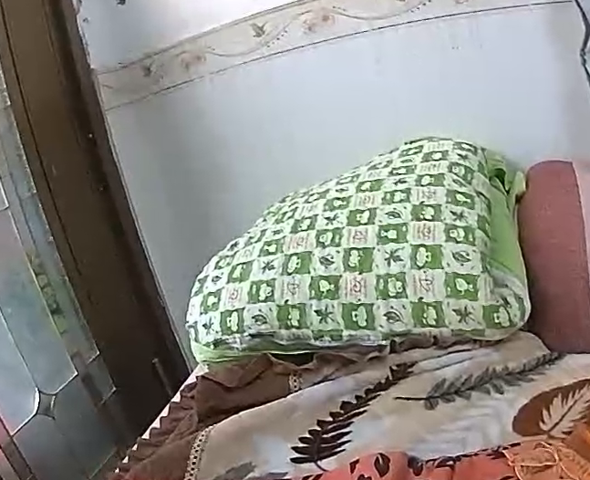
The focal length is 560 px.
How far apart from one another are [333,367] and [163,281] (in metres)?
0.773

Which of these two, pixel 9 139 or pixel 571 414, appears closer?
pixel 571 414

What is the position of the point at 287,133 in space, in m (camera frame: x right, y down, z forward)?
(-0.019, -0.224, 1.165)

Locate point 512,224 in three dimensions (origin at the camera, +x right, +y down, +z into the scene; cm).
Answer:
(33.9, -3.1, 83.8)

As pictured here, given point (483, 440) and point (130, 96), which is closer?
point (483, 440)

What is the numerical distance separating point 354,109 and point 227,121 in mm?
288

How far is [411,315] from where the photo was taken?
2.395ft

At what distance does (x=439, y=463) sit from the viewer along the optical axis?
54.4 cm

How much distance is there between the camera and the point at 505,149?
0.993 metres

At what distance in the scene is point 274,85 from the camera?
3.739ft

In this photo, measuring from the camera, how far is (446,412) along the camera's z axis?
64.4 centimetres

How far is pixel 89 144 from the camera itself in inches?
46.99

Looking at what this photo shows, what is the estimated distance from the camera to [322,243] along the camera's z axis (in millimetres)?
828

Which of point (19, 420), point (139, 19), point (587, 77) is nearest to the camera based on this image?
point (587, 77)

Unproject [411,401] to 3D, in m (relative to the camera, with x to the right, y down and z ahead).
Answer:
(0.146, 0.203, 0.672)

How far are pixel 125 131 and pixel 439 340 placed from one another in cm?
94.3

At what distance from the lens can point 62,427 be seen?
1.031 m

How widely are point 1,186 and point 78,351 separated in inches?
14.94

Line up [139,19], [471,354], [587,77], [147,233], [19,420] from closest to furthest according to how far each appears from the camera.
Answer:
[471,354] < [587,77] < [19,420] < [139,19] < [147,233]

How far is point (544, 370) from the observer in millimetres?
684

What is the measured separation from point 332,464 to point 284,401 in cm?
11.5

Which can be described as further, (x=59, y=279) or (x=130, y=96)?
(x=130, y=96)

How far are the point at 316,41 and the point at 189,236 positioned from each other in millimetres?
560
